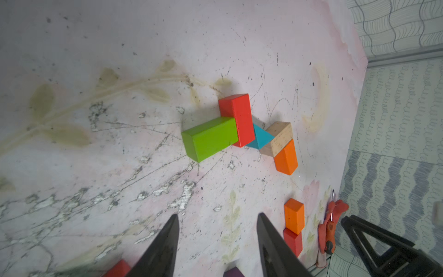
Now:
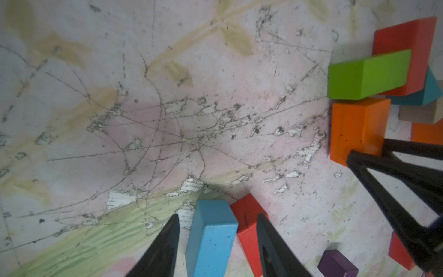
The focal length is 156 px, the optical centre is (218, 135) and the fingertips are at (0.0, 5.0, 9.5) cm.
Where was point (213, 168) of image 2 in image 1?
[65, 254]
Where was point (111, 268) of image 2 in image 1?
out of view
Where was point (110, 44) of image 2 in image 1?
out of view
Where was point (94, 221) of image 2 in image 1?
out of view
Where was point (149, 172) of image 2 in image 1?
out of view
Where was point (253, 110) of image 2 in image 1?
[105, 188]
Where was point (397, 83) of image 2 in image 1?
[231, 142]
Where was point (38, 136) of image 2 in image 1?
out of view
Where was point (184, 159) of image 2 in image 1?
[18, 260]
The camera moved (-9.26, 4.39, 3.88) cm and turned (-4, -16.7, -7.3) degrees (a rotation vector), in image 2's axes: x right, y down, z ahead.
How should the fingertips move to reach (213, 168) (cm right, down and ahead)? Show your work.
In image 1: (65, 254)
Lens distortion: small
Without the rotation = (65, 254) rotated by (4, 16.7, 7.3) degrees = (130, 204)
Shift in x = 130 - 213 = -83 px
Pixels from centre = 130 - 218 = -88 px
Depth = (focal length * move right - pixels from centre * move ahead) / shift = (156 * (-9.26) - (-88) * 3.88) / (-83) = (-1444.56 - (-341.44)) / (-83) = -1103.12 / (-83) = 13.3 cm
Right of the camera ≈ -0.5 cm
Down from the camera ≈ 2.6 cm
From the fingertips = (right, down, depth) - fingertips = (-0.5, 2.6, 13.3) - (0.0, 5.0, 9.5) = (-0.5, -2.4, 3.8) cm
Between the fingers? no
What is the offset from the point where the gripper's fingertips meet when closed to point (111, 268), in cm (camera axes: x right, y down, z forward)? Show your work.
In image 1: out of view, so can't triangulate
Depth by eye ≈ 12.6 cm
Right of the camera ≈ -8.7 cm
Down from the camera ≈ 10.1 cm
From the fingertips = (right, down, depth) - fingertips = (-8.7, 10.1, 12.6) - (0.0, 5.0, 9.5) = (-8.7, 5.1, 3.1) cm
Between the fingers? no
